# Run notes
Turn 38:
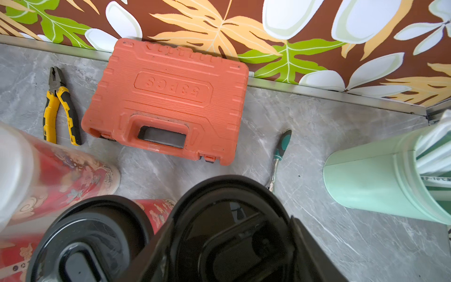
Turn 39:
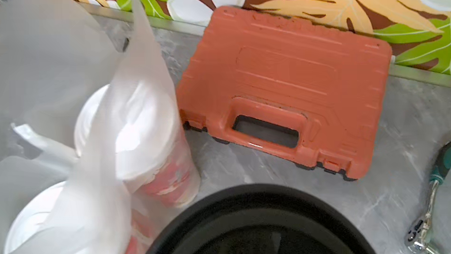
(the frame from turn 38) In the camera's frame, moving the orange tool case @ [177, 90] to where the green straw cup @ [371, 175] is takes 11 in to the right, 5 in down and 3 in back.
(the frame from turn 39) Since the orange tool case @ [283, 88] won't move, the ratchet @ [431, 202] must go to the left in the image to meet it.
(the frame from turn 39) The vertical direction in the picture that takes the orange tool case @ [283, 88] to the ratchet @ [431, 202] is down.
